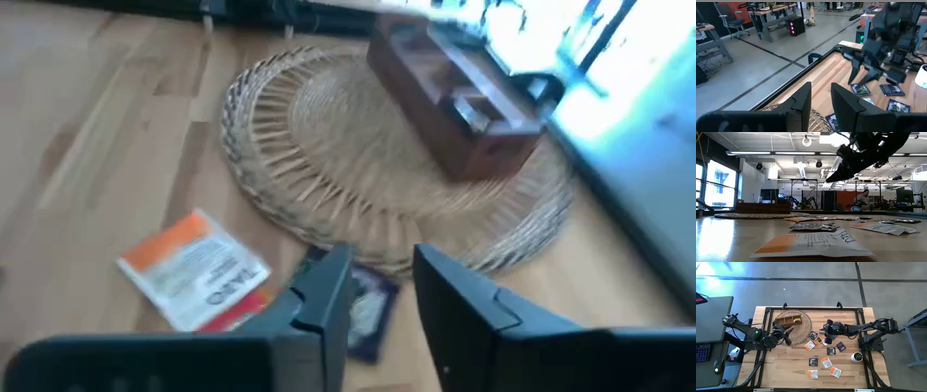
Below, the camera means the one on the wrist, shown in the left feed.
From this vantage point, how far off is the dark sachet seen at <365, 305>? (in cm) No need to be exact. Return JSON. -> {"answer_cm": 24}
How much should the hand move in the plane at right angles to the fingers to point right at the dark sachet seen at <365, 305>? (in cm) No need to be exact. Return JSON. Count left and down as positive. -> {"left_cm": 0, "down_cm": 10}
